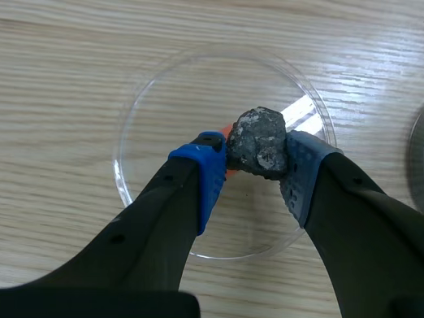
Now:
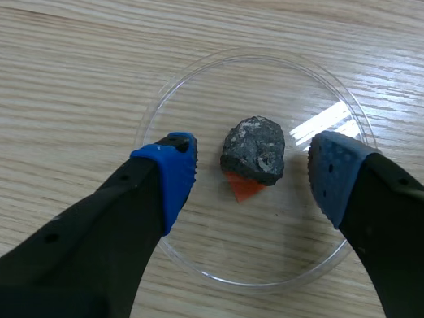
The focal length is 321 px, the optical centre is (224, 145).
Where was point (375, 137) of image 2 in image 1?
[331, 118]
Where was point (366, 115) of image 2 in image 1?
[323, 99]
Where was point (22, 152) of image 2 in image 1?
[7, 154]
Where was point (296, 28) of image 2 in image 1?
[255, 22]
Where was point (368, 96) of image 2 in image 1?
[324, 81]
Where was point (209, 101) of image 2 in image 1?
[180, 94]
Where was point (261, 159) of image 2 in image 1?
moved
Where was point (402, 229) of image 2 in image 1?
on the gripper
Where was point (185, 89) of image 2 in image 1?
[158, 84]
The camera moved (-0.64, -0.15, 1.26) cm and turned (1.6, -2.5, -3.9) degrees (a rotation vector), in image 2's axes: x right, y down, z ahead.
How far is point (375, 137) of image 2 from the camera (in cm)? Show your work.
Same point in image 1: (331, 118)
Lens distortion: small
With the camera's turn undone = (331, 118) rotated by (-1.6, 2.5, 3.9) degrees = (348, 135)
Parallax in x = 348 - 375 = -27 px
Pixels from centre = 348 - 224 = 124 px
Depth = (focal length × move right - pixels from centre × move ahead) / parallax = (321 × (-0.64) - 124 × 1.26) / (-27) = (-205.44 - 156.24) / (-27) = -361.68 / (-27) = 13.4 cm
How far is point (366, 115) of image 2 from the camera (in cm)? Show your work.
Same point in image 1: (323, 99)
Lens distortion: small
With the camera's turn undone = (323, 99) rotated by (-1.6, 2.5, 3.9) degrees = (341, 115)
Parallax in x = 341 - 366 = -25 px
Pixels from centre = 341 - 224 = 117 px
Depth = (focal length × move right - pixels from centre × move ahead) / parallax = (321 × (-0.64) - 117 × 1.26) / (-25) = (-205.44 - 147.42) / (-25) = -352.86 / (-25) = 14.1 cm
